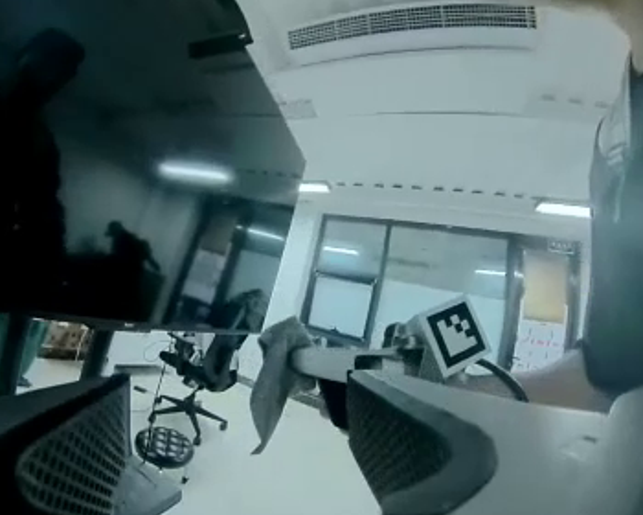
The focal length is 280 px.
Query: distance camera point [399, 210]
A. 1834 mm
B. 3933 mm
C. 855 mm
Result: B
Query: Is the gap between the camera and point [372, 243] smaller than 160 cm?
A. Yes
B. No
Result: B
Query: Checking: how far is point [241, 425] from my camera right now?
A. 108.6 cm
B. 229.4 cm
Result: B
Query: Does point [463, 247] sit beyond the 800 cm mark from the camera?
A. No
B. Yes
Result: A
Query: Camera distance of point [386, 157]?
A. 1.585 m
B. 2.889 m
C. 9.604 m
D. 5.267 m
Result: B
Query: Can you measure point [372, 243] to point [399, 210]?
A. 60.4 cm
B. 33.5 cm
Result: A
